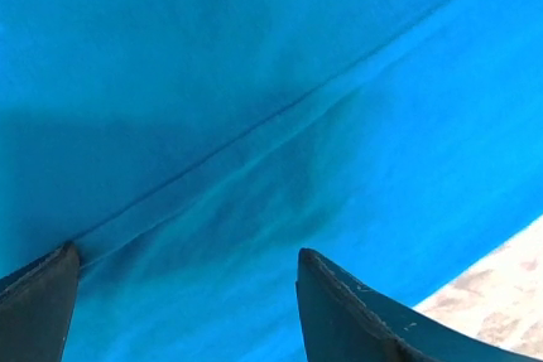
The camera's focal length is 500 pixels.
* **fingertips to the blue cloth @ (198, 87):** 0.05 metres.
